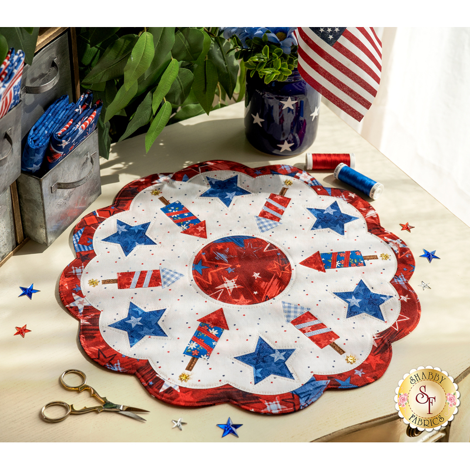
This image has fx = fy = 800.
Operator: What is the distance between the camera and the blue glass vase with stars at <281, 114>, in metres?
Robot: 0.998m
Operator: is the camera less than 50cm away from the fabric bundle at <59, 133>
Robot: no
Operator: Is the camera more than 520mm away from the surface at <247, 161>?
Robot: yes
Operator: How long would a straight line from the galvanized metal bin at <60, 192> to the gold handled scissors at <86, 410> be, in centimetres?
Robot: 25.9cm
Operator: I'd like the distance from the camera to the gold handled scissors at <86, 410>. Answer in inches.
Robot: 29.5in
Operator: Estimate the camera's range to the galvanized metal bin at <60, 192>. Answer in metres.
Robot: 0.886m
